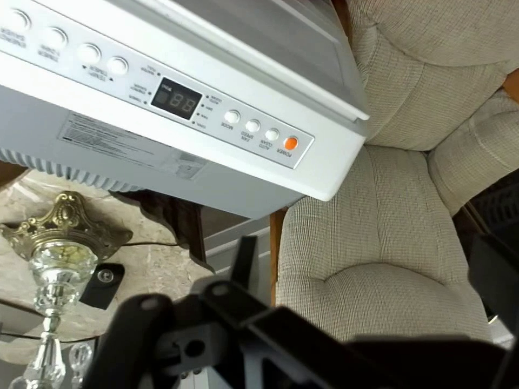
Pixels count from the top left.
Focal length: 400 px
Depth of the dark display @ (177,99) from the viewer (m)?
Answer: 0.373 metres
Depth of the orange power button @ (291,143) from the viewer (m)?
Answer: 0.449 metres
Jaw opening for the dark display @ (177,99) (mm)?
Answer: 38 millimetres
